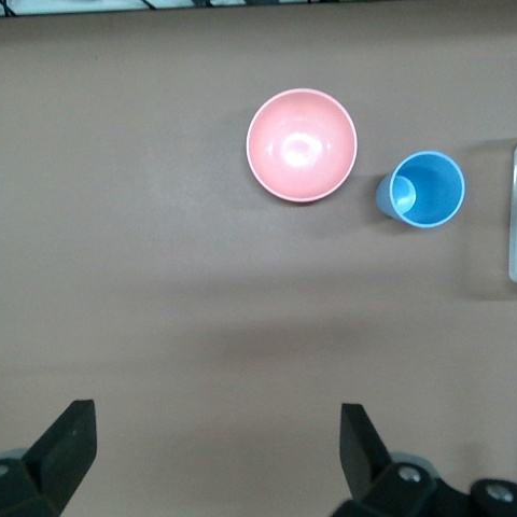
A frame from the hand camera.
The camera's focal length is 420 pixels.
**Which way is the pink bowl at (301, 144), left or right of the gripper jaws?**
right

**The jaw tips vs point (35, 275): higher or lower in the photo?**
lower

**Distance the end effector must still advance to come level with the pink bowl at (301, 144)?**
approx. 16.1 inches

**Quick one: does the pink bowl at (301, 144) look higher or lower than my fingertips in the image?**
higher

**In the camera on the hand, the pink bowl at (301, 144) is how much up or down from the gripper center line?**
6.5 inches up

